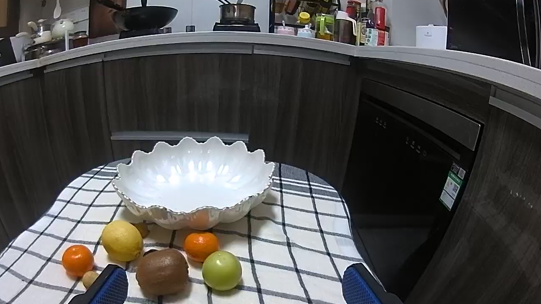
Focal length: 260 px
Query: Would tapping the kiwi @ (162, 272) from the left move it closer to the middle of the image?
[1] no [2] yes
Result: [2]
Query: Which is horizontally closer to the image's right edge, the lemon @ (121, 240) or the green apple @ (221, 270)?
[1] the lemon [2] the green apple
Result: [2]
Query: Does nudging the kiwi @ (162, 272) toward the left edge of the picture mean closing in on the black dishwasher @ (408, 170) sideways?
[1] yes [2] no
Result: [2]
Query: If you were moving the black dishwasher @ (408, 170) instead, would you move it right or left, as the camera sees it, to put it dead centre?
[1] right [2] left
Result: [2]
